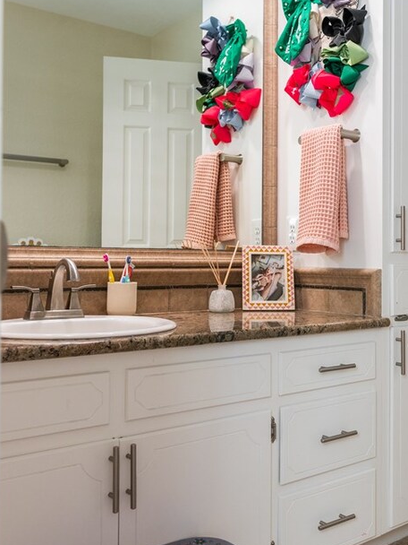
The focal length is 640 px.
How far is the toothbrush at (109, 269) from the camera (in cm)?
205.7
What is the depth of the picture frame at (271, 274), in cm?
236.5
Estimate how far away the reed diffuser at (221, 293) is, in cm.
223.8
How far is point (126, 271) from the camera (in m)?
2.072
